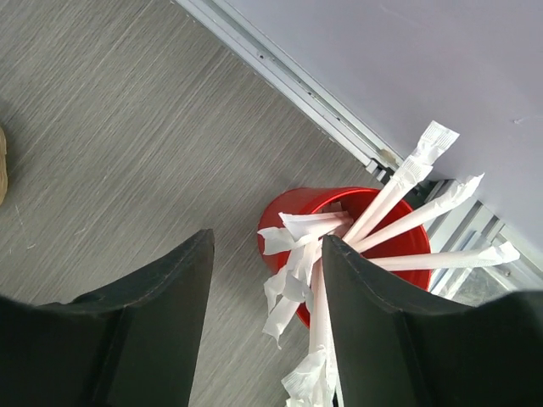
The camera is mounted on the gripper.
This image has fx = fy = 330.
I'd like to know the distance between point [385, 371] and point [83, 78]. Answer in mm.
371 mm
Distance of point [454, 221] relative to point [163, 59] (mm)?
376 mm
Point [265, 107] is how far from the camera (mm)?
357 mm
